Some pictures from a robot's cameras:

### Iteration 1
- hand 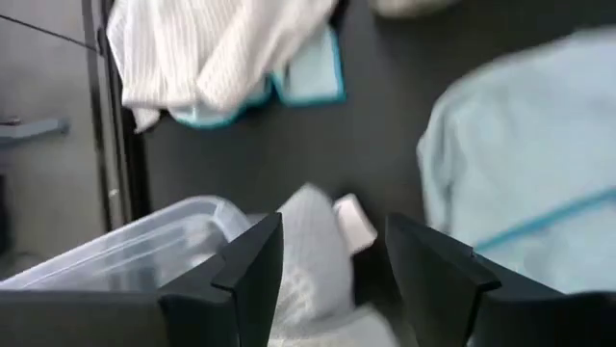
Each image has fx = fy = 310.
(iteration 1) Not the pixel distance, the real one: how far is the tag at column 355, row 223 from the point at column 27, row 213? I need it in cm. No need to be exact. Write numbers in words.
Two hundred thirty-one centimetres

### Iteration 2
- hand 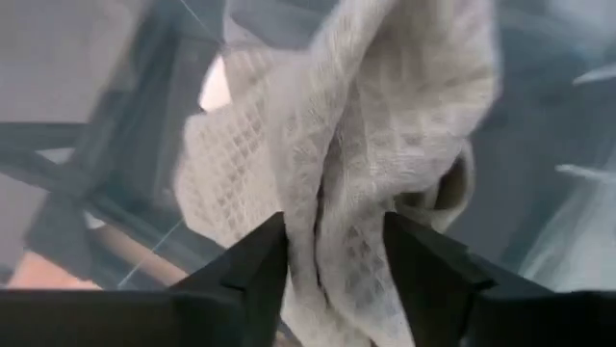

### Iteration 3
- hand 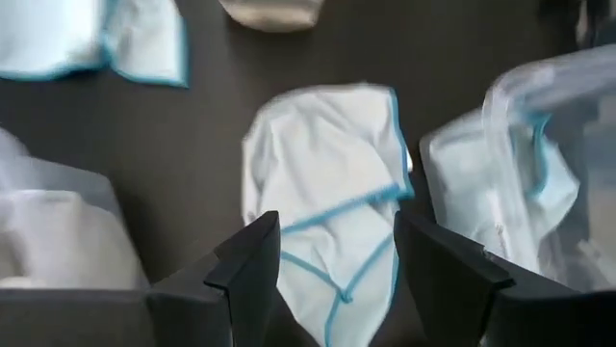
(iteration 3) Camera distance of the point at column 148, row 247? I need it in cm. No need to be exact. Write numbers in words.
Thirty-one centimetres
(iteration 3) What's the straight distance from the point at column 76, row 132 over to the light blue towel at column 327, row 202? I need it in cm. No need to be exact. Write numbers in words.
Twenty-six centimetres
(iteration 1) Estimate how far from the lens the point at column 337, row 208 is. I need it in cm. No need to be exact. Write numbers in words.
Thirty centimetres
